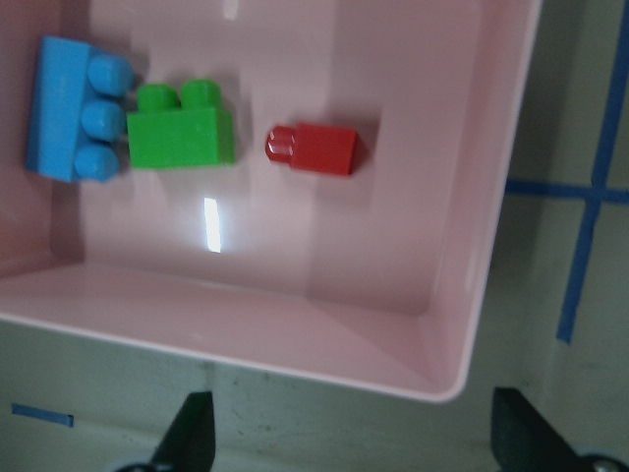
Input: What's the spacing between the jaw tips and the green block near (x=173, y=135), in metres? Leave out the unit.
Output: 0.218
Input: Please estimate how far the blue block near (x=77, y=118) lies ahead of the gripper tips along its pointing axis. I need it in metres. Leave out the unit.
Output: 0.169
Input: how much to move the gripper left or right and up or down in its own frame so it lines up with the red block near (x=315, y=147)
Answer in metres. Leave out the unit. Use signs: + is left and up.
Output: [0.013, 0.099]
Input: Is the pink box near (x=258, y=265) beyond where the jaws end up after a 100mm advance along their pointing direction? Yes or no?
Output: Yes.
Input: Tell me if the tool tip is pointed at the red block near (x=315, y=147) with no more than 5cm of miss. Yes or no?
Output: No.
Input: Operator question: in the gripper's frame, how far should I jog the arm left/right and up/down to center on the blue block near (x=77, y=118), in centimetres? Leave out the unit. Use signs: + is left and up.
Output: [17.8, 12.1]
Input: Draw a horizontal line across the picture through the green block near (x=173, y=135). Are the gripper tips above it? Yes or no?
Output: No.
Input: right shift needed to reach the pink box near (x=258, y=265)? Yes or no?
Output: No.
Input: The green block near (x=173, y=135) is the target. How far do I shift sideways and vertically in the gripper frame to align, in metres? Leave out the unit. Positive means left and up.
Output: [0.107, 0.108]
